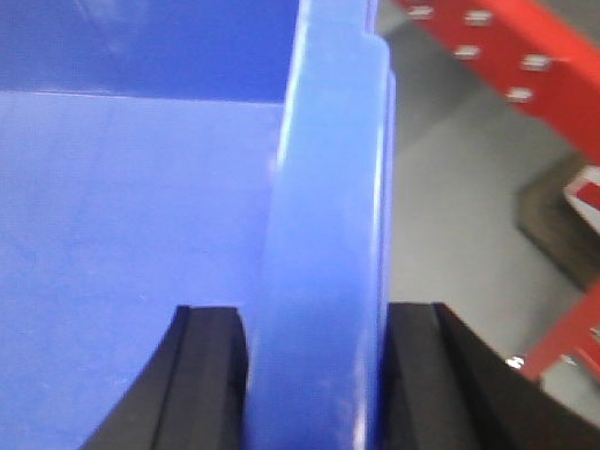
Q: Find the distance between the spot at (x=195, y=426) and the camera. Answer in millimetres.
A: approx. 80mm
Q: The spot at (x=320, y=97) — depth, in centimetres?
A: approx. 11.2cm
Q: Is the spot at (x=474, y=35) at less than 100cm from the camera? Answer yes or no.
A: yes
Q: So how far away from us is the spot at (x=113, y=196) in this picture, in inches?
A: approx. 11.5in
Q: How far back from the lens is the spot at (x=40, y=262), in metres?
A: approx. 0.285m
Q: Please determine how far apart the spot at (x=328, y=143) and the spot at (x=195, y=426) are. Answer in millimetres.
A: approx. 55mm
